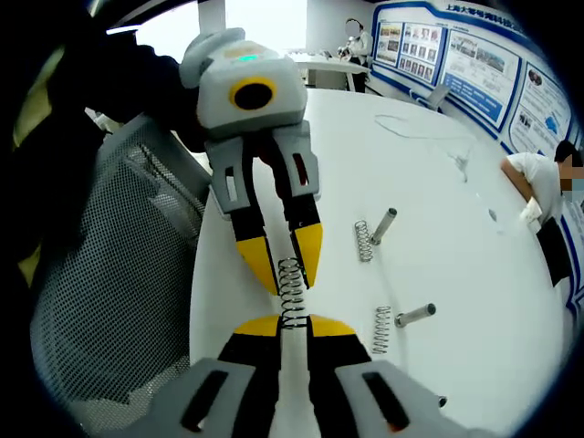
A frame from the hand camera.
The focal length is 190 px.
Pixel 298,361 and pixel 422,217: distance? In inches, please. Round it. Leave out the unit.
11
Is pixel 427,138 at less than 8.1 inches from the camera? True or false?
False
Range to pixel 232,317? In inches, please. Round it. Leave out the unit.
7
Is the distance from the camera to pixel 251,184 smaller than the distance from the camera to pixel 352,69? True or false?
True
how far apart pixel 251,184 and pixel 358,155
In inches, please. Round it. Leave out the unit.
11
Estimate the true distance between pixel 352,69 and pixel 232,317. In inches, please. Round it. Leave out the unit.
92
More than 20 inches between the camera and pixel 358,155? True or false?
False
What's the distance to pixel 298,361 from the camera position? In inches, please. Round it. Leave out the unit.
6
